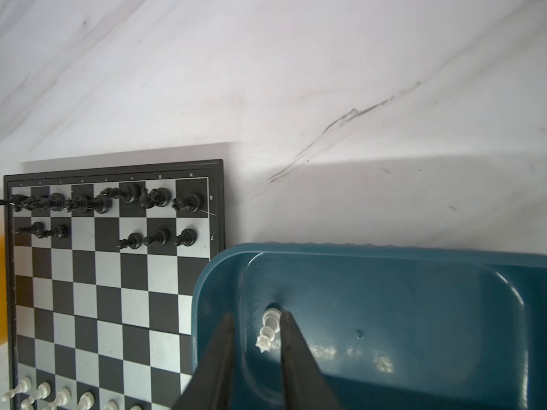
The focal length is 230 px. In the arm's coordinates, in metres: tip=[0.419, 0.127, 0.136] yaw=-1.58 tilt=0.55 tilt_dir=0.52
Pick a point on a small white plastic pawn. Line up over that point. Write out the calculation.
Small white plastic pawn: at (22, 387)
Spot straight below the gripper: (290, 253)
Gap right in the picture ≈ -0.329 m
Gap up in the picture ≈ -0.175 m
Picture right, in the arm's axes = (cos(yaw), sin(yaw)) = (cos(-1.58), sin(-1.58)) = (-0.009, -1.000)
Picture up, in the arm's axes = (-sin(yaw), cos(yaw)) = (1.000, -0.009)
Move = gap right * picture right + gap up * picture up = -0.329 * (-0.009, -1.000) + (-0.175) * (1.000, -0.009) = (-0.172, 0.331) m
Target = tip + move = (0.419, 0.127) + (-0.172, 0.331) = (0.247, 0.458) m
Distance to move = sqrt((-0.172)^2 + 0.331^2) = 0.373 m
Lined up before the move (within 0.02 m)? 0.373 >= 0.02, so no
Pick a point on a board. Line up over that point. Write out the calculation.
Board: at (100, 302)
Spot straight below the gripper: (290, 253)
Gap right in the picture ≈ -0.208 m
Gap up in the picture ≈ -0.062 m
Picture right, in the arm's axes = (cos(yaw), sin(yaw)) = (cos(-1.58), sin(-1.58)) = (-0.009, -1.000)
Picture up, in the arm's axes = (-sin(yaw), cos(yaw)) = (1.000, -0.009)
Move = gap right * picture right + gap up * picture up = -0.208 * (-0.009, -1.000) + (-0.062) * (1.000, -0.009) = (-0.060, 0.209) m
Target = tip + move = (0.419, 0.127) + (-0.060, 0.209) = (0.359, 0.336) m
Distance to move = sqrt((-0.060)^2 + 0.209^2) = 0.217 m
Lined up before the move (within 0.02 m)? 0.217 >= 0.02, so no
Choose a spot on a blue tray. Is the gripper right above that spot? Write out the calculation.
Blue tray: at (428, 328)
Spot straight below the gripper: (290, 253)
Gap right in the picture ≈ 0.108 m
Gap up in the picture ≈ -0.047 m
Picture right, in the arm's axes = (cos(yaw), sin(yaw)) = (cos(-1.58), sin(-1.58)) = (-0.009, -1.000)
Picture up, in the arm's axes = (-sin(yaw), cos(yaw)) = (1.000, -0.009)
Move = gap right * picture right + gap up * picture up = 0.108 * (-0.009, -1.000) + (-0.047) * (1.000, -0.009) = (-0.048, -0.108) m
Target = tip + move = (0.419, 0.127) + (-0.048, -0.108) = (0.371, 0.019) m
Distance to move = sqrt((-0.048)^2 + (-0.108)^2) = 0.118 m
Lined up (within 0.02 m)? 0.118 >= 0.02, so no
